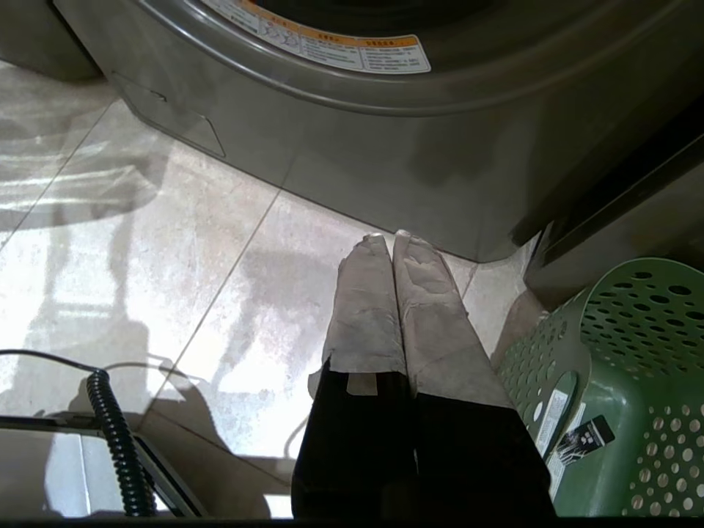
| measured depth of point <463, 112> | 16.5 inches |
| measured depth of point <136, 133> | 31.1 inches |
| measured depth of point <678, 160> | 15.8 inches |
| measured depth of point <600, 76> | 13.1 inches |
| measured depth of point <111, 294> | 28.1 inches |
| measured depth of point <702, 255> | 17.1 inches |
